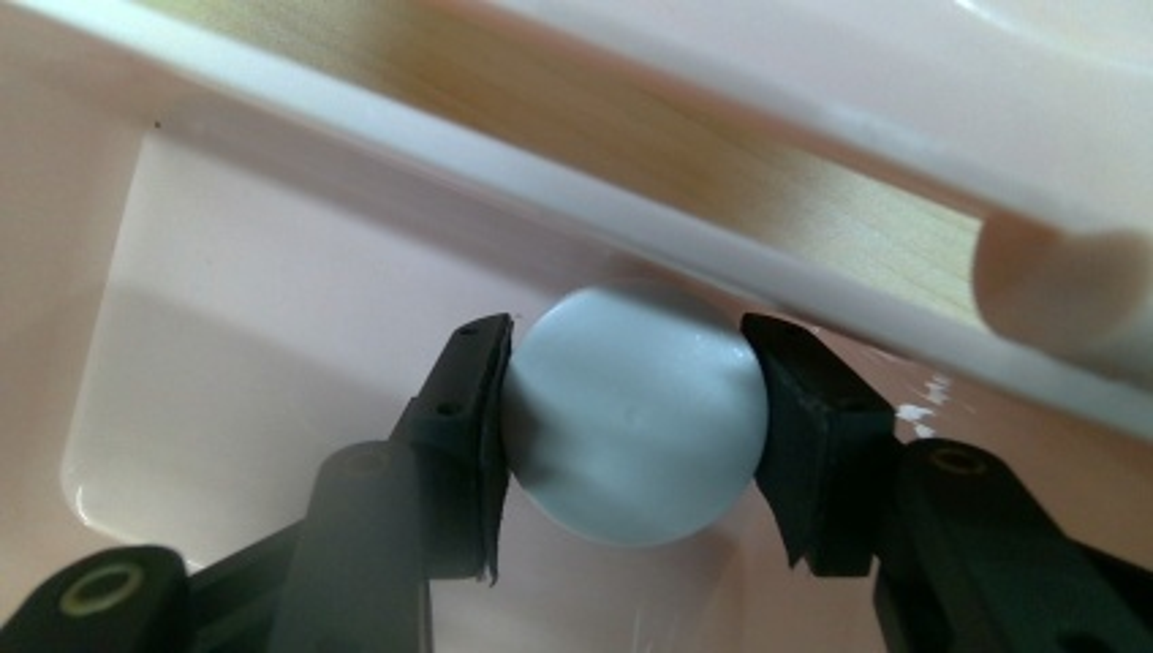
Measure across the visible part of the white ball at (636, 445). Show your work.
Real size ≈ 3.9 cm
Edge pixels: (636, 284), (636, 545)
Size in pixels = 545 − 284 = 261 px
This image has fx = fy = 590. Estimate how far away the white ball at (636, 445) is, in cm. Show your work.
Distance from the camera = focal length × real size / size in pixels = 590 × 3.9 / 261 = 8.8 cm
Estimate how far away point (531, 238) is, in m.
0.165
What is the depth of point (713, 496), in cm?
8.7
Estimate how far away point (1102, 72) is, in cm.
15.2
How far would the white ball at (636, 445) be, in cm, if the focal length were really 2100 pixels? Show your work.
Distance from the camera = focal length × real size / size in pixels = 2100 × 3.9 / 261 = 31.4 cm
